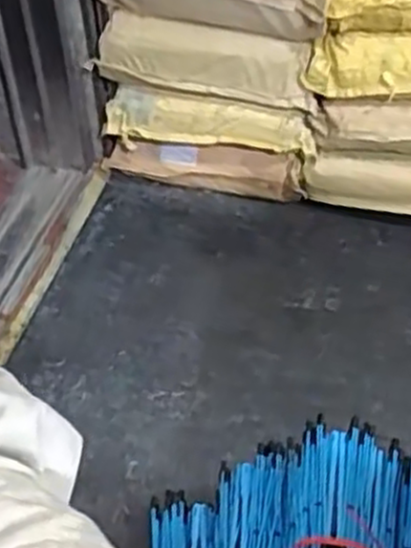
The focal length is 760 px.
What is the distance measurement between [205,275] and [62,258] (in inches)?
10.90

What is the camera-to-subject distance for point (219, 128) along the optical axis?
4.953 feet

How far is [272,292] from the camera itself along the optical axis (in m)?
1.409

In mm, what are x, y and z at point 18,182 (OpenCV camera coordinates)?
(-390, -192, 1642)

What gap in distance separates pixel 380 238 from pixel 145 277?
0.468 meters

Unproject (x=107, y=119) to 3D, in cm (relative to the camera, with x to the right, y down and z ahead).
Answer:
(-19.1, -30.4, 152.8)

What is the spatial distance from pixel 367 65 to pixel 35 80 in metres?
0.645

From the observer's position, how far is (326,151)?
1.487 metres

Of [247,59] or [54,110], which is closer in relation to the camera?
[247,59]

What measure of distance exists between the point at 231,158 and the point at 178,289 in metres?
0.307

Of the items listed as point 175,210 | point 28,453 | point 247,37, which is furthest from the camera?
point 175,210

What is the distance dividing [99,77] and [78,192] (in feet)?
0.847

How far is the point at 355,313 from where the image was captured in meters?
1.376

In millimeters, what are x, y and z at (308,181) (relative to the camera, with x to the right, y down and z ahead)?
(209, -188, 1540)

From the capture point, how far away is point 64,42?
1480 millimetres

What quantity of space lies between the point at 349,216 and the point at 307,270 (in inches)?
6.84

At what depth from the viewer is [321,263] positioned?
1.457m

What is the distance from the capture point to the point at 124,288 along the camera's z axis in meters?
1.445

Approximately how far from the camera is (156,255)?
151.2 centimetres

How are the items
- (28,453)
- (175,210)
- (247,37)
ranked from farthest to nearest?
(175,210) → (247,37) → (28,453)

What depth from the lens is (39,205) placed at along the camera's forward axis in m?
1.612

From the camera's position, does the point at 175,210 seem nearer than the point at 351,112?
No
